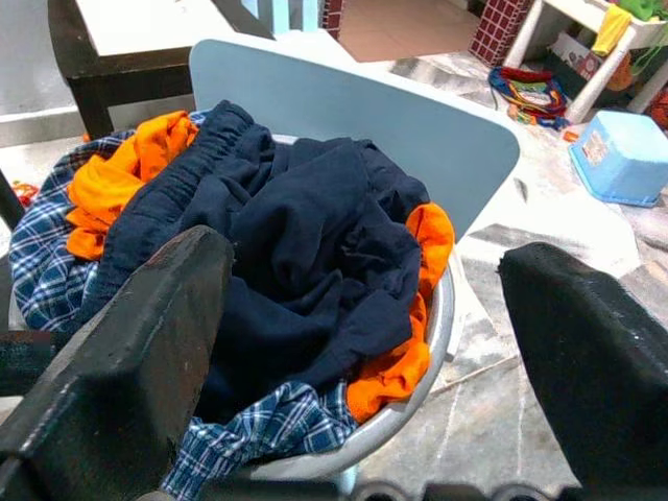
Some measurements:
Looking through the camera, the surface at 602,483 is about 6.8cm away.
The range from the camera to the surface at 33,290 is 28.9cm.
From where the picture was taken, the surface at 511,233 is about 124.7cm away.
Taking depth into account, the surface at 472,461 and the surface at 511,233 are 67.3cm apart.
Of the pair the surface at 282,349 and the surface at 544,268, the one farther out is the surface at 282,349.
